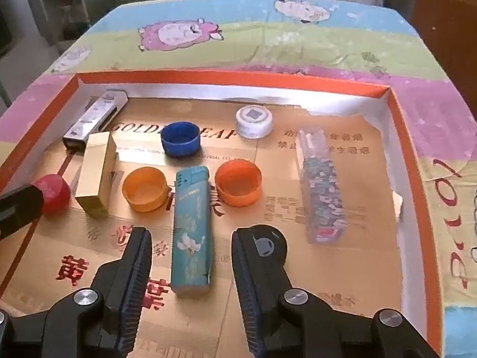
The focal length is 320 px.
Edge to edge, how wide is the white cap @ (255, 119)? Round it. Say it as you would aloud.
three centimetres
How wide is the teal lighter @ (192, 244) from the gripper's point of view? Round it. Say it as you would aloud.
two centimetres
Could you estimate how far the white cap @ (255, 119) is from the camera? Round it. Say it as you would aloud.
twenty-four centimetres
